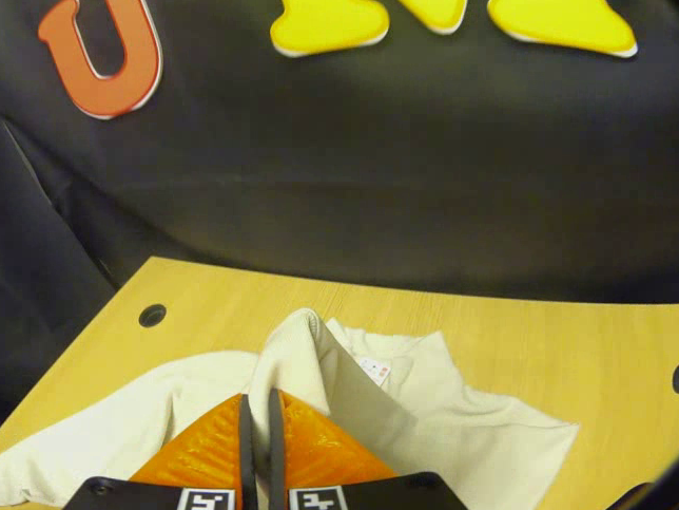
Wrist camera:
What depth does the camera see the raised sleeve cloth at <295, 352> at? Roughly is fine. 0.15 meters
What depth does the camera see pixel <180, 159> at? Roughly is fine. 0.44 meters
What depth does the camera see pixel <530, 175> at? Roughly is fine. 0.31 meters
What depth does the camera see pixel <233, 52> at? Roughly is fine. 0.30 meters
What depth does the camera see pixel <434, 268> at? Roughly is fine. 0.44 meters
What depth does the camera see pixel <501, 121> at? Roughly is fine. 0.28 meters
